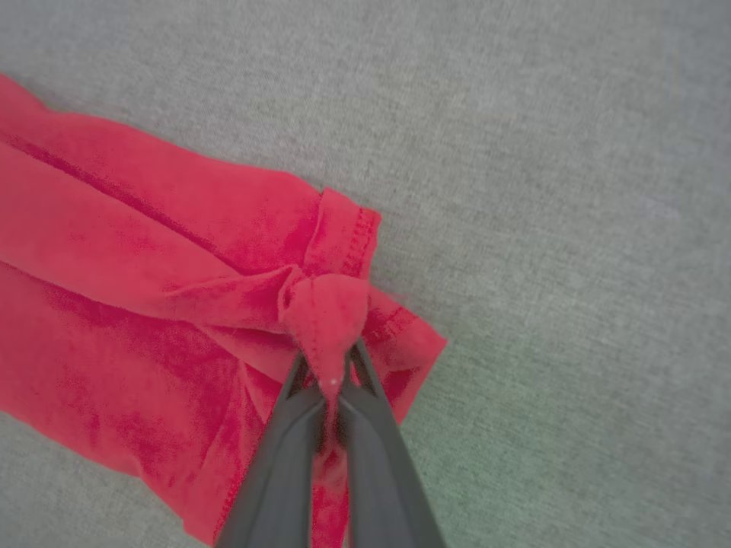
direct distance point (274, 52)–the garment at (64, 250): 12 centimeters.
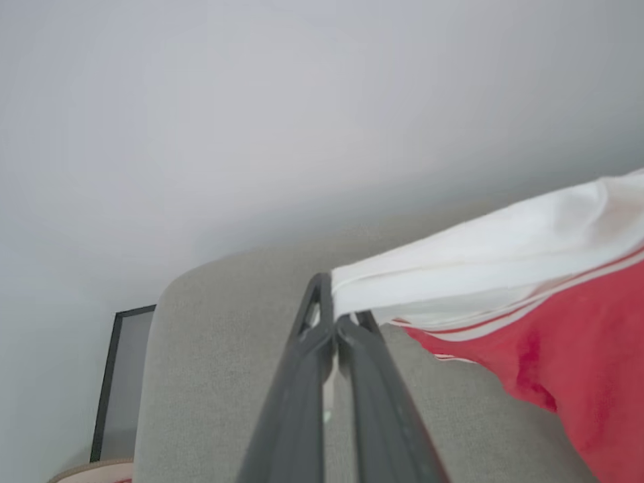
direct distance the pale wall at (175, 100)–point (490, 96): 44 centimeters.
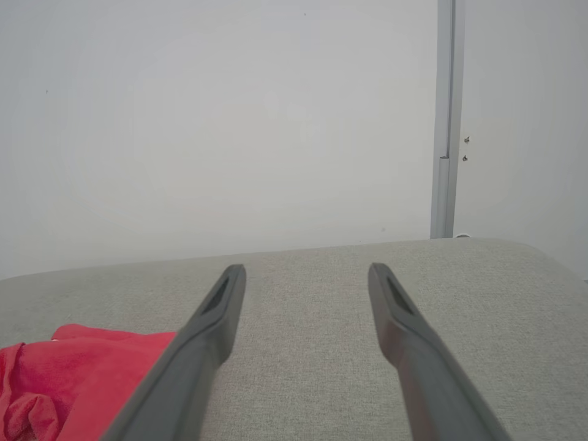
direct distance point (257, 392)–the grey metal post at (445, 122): 62 centimeters.
